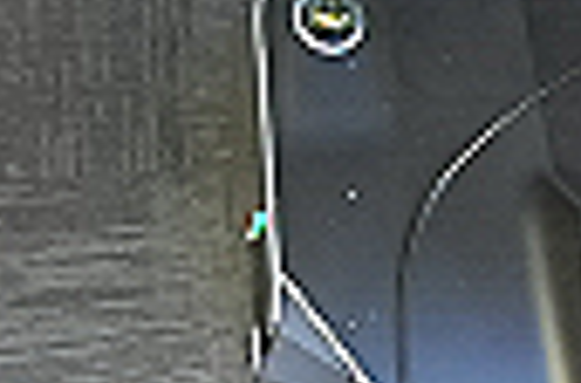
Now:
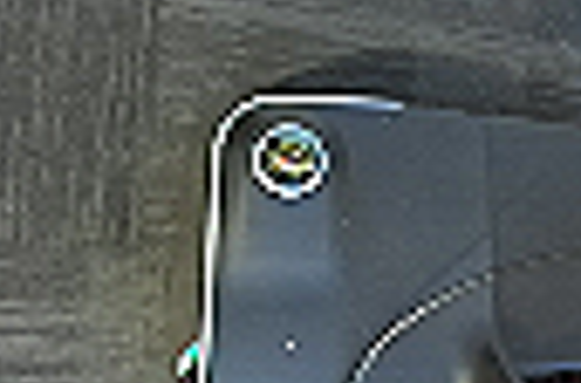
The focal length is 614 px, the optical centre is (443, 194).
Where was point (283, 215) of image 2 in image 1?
[329, 71]
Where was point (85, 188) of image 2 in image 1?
[138, 120]
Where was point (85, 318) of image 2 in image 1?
[153, 243]
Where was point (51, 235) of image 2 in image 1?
[111, 167]
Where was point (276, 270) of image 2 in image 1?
[331, 125]
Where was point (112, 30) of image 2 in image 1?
out of view
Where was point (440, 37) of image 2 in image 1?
out of view
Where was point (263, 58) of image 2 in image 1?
out of view
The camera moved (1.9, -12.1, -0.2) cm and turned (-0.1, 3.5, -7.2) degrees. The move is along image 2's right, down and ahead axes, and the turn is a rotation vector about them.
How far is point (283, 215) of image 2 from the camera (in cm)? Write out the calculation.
In image 1: (329, 71)
Lens distortion: small
With the camera's turn undone = (329, 71) rotated by (0.1, -3.5, 7.2) degrees = (306, 52)
Shift in y = 52 - 215 = -163 px
Pixels from centre = 52 - 194 = -142 px
Depth = (focal length * move down - pixels from centre * move ahead) / shift = (614 * (-12.1) - (-142) * (-0.2)) / (-163) = (-7429.4 - 28.4) / (-163) = -7457.8 / (-163) = 45.8 cm
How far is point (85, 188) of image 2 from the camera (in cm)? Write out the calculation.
In image 1: (138, 120)
Lens distortion: small
With the camera's turn undone = (138, 120) rotated by (0.1, -3.5, 7.2) degrees = (102, 75)
Shift in y = 75 - 188 = -113 px
Pixels from centre = 75 - 194 = -119 px
Depth = (focal length * move down - pixels from centre * move ahead) / shift = (614 * (-12.1) - (-119) * (-0.2)) / (-113) = (-7429.4 - 23.8) / (-113) = -7453.2 / (-113) = 66.0 cm
